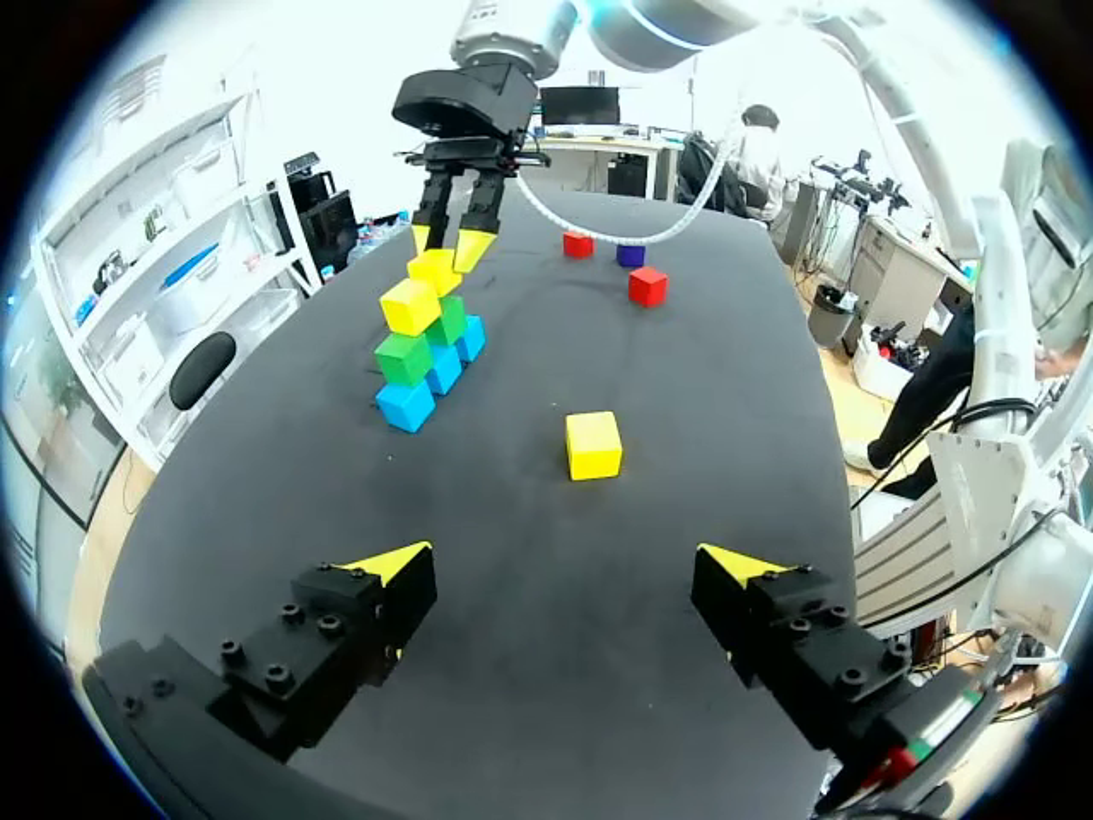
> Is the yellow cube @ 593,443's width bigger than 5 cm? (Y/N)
N.
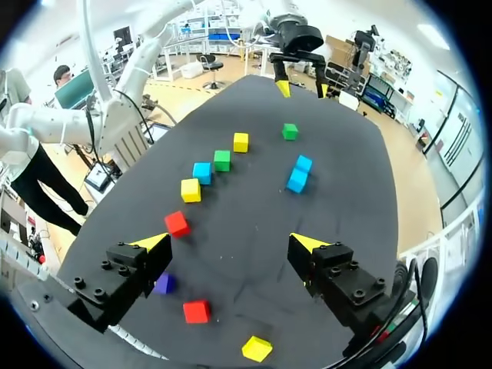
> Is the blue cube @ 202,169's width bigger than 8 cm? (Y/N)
N.
